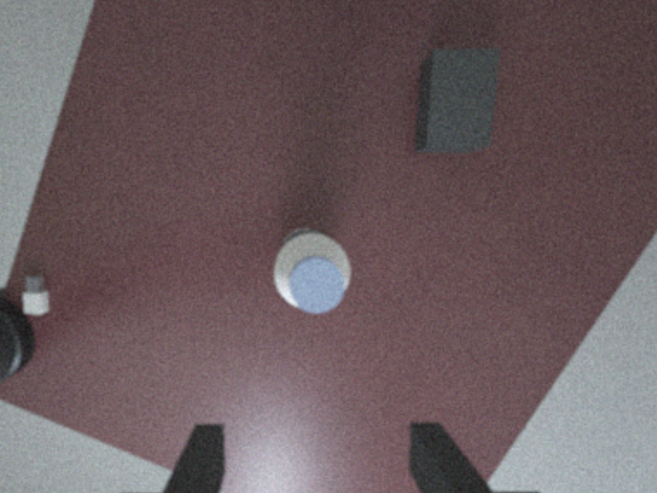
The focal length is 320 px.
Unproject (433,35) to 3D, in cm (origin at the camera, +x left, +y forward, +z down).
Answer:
(-8.3, 29.5, -17.5)

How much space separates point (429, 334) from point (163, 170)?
297 mm

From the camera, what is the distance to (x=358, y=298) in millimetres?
310

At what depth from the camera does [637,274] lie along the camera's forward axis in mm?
577

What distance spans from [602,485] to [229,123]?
2.161ft

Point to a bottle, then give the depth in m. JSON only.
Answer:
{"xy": [313, 274], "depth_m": 0.170}

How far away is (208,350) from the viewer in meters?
0.296

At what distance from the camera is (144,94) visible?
10.54 inches

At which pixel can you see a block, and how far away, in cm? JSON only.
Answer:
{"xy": [457, 99], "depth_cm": 27.6}

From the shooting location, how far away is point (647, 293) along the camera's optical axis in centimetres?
54.9

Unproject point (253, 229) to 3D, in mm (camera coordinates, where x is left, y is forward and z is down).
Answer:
(73, 291, -15)

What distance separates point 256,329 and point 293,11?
0.282 meters

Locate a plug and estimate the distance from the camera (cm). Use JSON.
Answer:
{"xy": [35, 296], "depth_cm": 25.9}

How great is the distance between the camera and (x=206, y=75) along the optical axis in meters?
0.273

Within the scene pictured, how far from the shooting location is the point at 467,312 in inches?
12.77

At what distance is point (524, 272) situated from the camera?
327 millimetres

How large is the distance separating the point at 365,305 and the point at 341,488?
207mm
